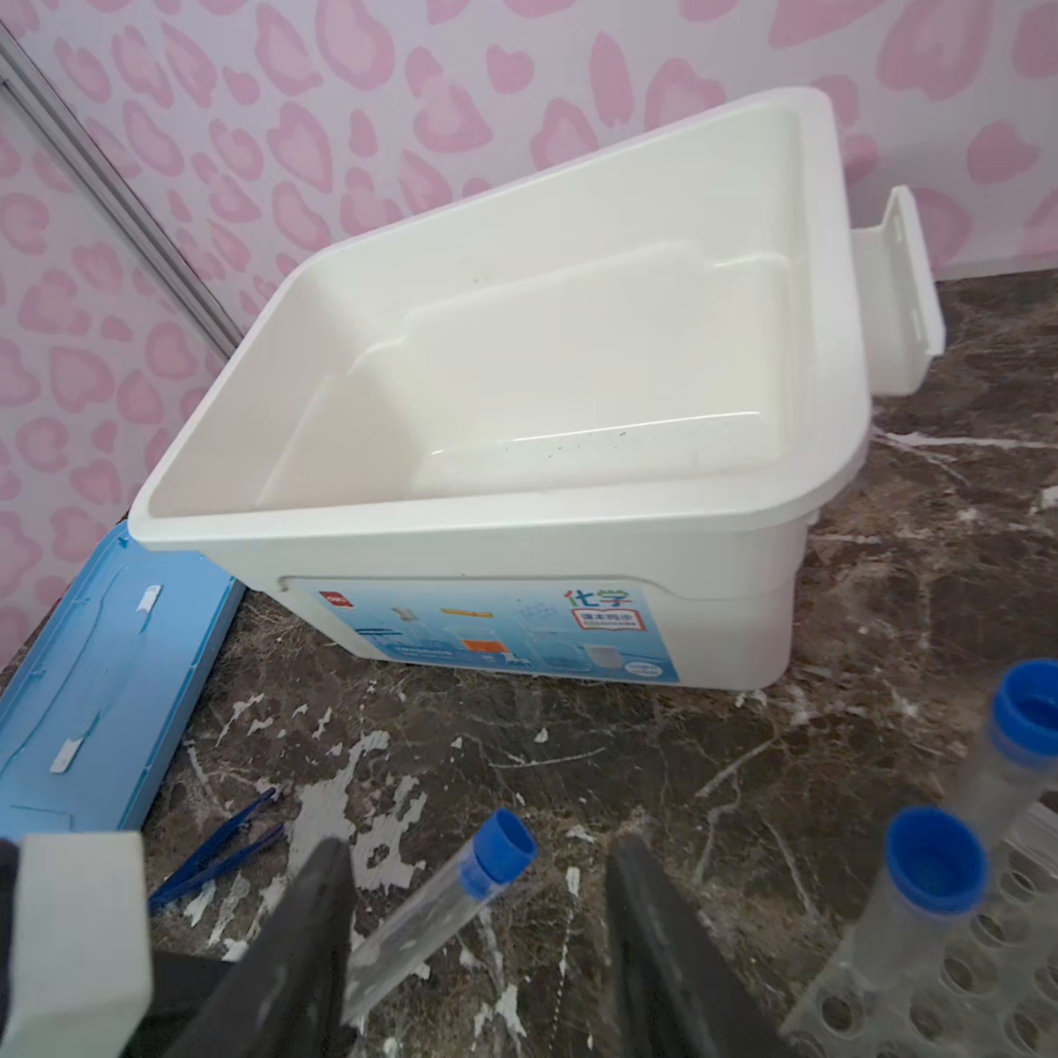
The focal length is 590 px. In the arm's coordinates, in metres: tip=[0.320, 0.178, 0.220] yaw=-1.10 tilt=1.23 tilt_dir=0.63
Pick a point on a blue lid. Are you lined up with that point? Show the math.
Blue lid: pixel (934, 853)
Going straight down, the gripper lands at: (691, 1002)
Offset right in the picture ≈ 0.073 m
Offset up in the picture ≈ 0.005 m
Picture right, in the arm's axes = (cos(yaw), sin(yaw)) = (cos(-1.10), sin(-1.10)) = (0.454, -0.891)
Picture up, in the arm's axes = (-sin(yaw), cos(yaw)) = (0.891, 0.454)
Move = offset right * picture right + offset up * picture up = 0.073 * (0.454, -0.891) + 0.005 * (0.891, 0.454) = (0.038, -0.063) m
New position = tip + move = (0.320, 0.178) + (0.038, -0.063) = (0.358, 0.115) m
Distance to move = sqrt(0.038^2 + (-0.063)^2) = 0.074 m
Lined up (within 0.02 m)? 0.074 >= 0.02, so no
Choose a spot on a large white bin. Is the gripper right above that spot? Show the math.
Large white bin: pixel (522, 438)
Going straight down, the gripper lands at: (691, 1002)
Offset right in the picture ≈ -0.043 m
Offset up in the picture ≈ 0.333 m
Picture right, in the arm's axes = (cos(yaw), sin(yaw)) = (cos(-1.10), sin(-1.10)) = (0.454, -0.891)
Picture up, in the arm's axes = (-sin(yaw), cos(yaw)) = (0.891, 0.454)
Move = offset right * picture right + offset up * picture up = -0.043 * (0.454, -0.891) + 0.333 * (0.891, 0.454) = (0.277, 0.189) m
New position = tip + move = (0.320, 0.178) + (0.277, 0.189) = (0.597, 0.367) m
Distance to move = sqrt(0.277^2 + 0.189^2) = 0.335 m
Lined up (within 0.02 m)? 0.335 >= 0.02, so no
